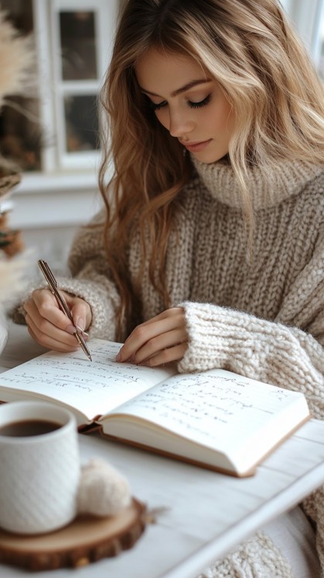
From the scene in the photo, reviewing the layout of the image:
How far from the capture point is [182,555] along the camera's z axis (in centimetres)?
63

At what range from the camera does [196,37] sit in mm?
1099

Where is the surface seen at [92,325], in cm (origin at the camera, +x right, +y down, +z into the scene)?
(-12, 6, 121)

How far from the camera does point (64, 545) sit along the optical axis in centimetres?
62

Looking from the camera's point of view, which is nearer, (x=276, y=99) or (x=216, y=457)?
(x=216, y=457)

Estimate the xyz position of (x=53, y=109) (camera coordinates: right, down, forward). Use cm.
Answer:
(-42, -69, 275)

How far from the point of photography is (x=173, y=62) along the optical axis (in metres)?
1.13

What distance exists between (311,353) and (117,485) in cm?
48

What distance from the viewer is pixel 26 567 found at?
0.61 m

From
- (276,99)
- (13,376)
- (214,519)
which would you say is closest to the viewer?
(214,519)

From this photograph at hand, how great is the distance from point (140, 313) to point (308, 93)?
0.52 metres

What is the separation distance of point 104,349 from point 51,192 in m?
1.80

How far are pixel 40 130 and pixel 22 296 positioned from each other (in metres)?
1.64

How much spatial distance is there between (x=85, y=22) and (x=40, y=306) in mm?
1905

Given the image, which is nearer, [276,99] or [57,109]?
[276,99]

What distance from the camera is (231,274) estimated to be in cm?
132

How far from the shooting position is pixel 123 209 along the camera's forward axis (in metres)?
1.43

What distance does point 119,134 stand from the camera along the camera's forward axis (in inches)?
53.6

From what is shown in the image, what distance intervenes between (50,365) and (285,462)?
39 centimetres

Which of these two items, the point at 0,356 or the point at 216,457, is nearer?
the point at 216,457

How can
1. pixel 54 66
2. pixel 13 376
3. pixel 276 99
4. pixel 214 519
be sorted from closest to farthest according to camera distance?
pixel 214 519, pixel 13 376, pixel 276 99, pixel 54 66

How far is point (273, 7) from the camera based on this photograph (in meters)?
1.18

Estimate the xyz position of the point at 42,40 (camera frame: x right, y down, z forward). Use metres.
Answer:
(-0.45, -0.93, 2.68)
